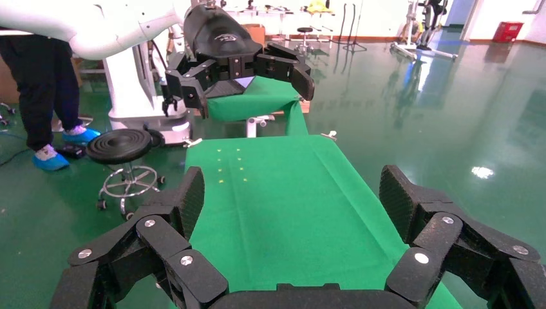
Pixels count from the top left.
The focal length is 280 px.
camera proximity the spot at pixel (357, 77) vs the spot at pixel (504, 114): the spot at pixel (504, 114)
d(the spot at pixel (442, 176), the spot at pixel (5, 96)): 3.7 meters
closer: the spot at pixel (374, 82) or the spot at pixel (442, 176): the spot at pixel (442, 176)
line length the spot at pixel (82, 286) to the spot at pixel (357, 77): 3.9 meters
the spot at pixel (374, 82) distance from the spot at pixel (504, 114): 1.4 meters
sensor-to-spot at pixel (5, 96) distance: 2.5 meters
